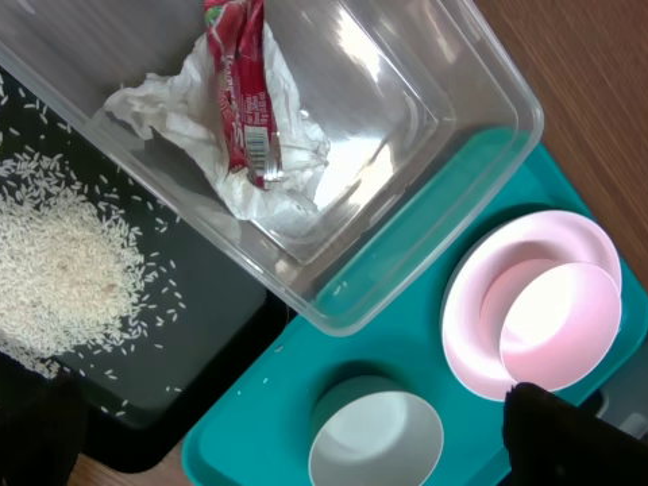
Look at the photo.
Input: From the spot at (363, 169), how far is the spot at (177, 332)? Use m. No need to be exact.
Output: About 0.20 m.
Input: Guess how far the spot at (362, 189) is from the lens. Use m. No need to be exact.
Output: About 0.35 m.
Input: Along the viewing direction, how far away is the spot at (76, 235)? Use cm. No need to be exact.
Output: About 30 cm.
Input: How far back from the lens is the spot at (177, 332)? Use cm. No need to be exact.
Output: About 34 cm.
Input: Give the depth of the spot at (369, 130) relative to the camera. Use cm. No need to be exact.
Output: About 34 cm.
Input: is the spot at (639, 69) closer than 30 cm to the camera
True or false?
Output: False.
